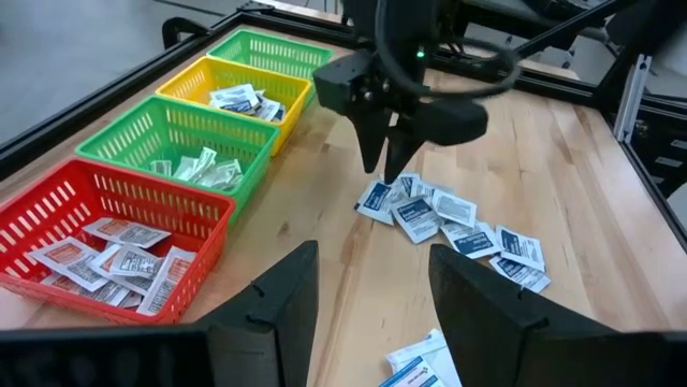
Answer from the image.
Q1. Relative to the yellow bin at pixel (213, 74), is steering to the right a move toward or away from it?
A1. away from

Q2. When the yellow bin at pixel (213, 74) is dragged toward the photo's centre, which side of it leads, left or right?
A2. right

